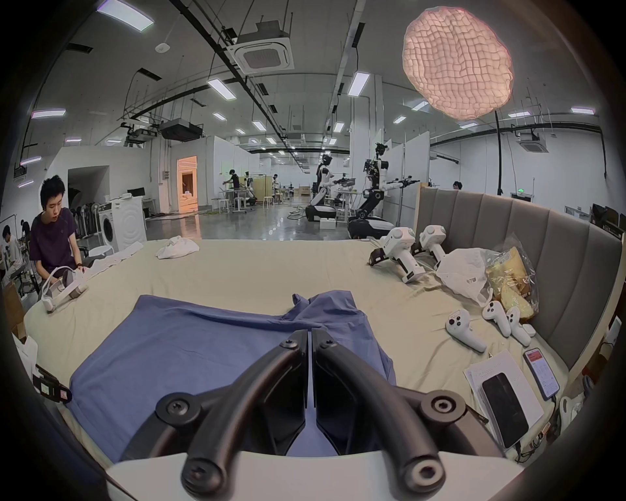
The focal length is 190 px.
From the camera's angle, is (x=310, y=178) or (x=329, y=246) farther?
(x=310, y=178)

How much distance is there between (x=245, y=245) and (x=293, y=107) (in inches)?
303.98

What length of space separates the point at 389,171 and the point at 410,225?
1.451 metres

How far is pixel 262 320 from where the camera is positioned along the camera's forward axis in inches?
15.36

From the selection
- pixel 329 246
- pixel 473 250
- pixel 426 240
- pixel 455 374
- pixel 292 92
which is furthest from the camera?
pixel 292 92

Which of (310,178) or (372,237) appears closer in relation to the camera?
(372,237)

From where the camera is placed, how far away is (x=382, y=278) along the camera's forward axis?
64.1 centimetres

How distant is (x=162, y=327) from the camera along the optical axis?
328 mm

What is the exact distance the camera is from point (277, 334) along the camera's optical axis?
369 mm

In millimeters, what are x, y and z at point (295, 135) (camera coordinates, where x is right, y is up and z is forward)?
(-737, 4751, 6664)

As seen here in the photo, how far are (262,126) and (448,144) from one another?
8102 millimetres

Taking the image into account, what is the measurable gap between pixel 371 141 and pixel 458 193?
559.1cm

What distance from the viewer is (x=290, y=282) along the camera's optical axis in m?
0.596

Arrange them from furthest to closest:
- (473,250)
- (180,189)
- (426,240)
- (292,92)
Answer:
1. (180,189)
2. (292,92)
3. (426,240)
4. (473,250)

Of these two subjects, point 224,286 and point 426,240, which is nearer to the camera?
point 224,286

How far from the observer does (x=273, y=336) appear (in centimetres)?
36.3

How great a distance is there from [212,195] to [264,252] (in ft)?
21.864

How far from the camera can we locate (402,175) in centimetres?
302.8

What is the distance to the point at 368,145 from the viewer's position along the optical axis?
5122 mm

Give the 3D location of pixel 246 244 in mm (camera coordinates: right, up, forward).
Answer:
(-371, 38, 986)

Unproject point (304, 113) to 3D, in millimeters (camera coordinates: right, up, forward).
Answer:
(-391, 5705, 6316)

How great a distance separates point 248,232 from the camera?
3312 mm

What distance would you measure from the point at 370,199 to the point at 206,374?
274.1cm
